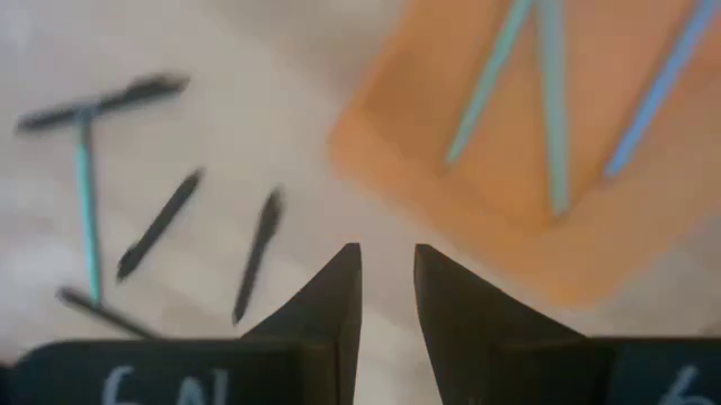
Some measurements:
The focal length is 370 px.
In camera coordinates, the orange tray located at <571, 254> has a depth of 0.274 meters.
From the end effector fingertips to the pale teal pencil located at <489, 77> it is 0.165 meters.
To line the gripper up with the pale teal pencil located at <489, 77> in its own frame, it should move 0.070 meters to the right and 0.048 meters up.
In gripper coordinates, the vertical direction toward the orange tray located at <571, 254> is down.
